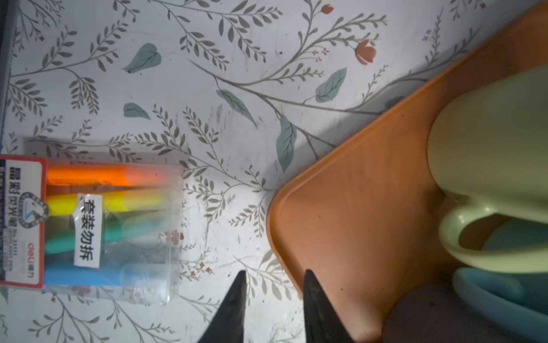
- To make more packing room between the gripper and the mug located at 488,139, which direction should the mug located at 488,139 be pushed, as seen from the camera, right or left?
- Right.
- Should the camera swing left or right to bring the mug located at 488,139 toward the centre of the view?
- Right.
